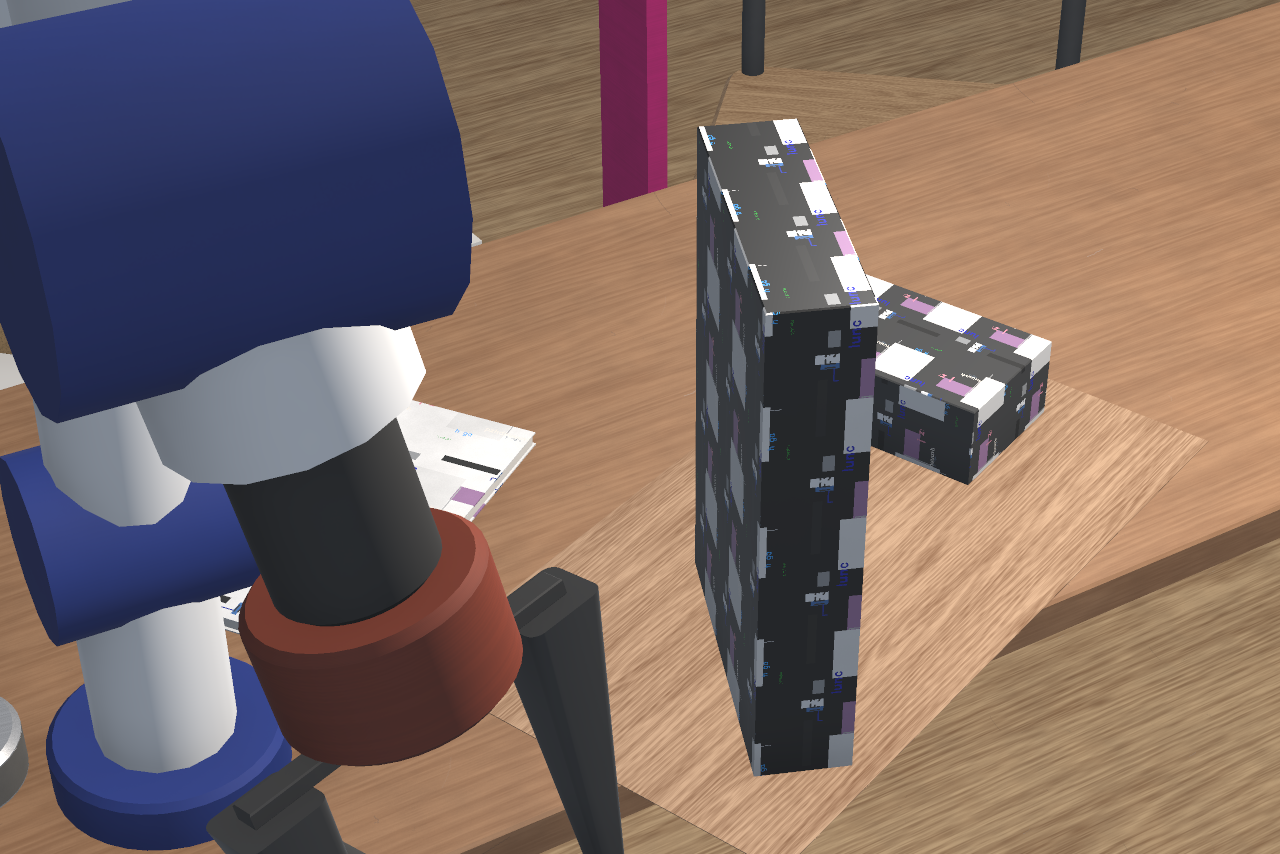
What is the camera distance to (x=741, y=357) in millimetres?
1220

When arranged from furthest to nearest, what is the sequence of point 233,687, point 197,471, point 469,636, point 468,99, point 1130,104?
1. point 468,99
2. point 1130,104
3. point 233,687
4. point 469,636
5. point 197,471

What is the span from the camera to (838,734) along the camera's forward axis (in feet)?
4.289

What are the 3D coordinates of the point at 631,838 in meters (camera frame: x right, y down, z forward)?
(-0.009, 0.433, 2.479)

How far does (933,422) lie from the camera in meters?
1.526

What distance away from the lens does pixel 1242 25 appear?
2079 millimetres

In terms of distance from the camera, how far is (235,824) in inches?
26.83

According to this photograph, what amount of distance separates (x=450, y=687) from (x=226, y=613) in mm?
780

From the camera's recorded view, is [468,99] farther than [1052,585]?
Yes

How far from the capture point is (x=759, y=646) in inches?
49.63

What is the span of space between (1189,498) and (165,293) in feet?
3.487

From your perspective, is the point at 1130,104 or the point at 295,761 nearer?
the point at 295,761

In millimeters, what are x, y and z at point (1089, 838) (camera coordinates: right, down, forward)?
(471, 432, 2472)

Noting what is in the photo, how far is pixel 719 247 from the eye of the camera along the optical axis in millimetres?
1257

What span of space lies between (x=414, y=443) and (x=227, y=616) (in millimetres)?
202

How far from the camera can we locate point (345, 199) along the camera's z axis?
58.5cm

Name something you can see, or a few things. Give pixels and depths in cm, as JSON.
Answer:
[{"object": "box", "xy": [781, 441], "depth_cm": 118.4}]

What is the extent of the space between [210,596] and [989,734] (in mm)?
1525
